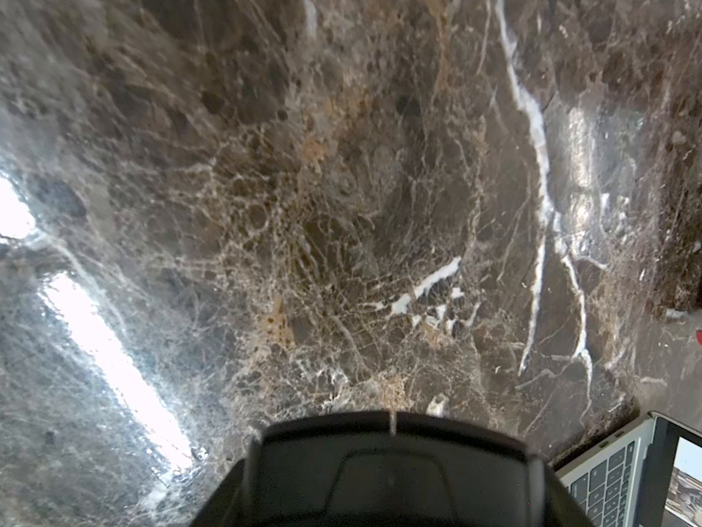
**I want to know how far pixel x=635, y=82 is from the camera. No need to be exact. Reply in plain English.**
From the viewpoint of this photo, pixel x=635, y=82 is 0.17 meters away.

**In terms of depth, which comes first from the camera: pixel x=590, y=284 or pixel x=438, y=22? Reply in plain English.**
Depth-wise, of pixel x=590, y=284 and pixel x=438, y=22, the nearer is pixel x=438, y=22.

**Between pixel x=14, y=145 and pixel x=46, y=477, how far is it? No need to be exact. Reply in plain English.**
Pixel x=46, y=477 and pixel x=14, y=145 sit about 0.11 meters from each other.

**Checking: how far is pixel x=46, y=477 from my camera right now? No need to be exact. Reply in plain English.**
Pixel x=46, y=477 has a depth from the camera of 0.15 meters.

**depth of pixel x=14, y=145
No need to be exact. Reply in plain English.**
From the viewpoint of this photo, pixel x=14, y=145 is 0.11 meters away.

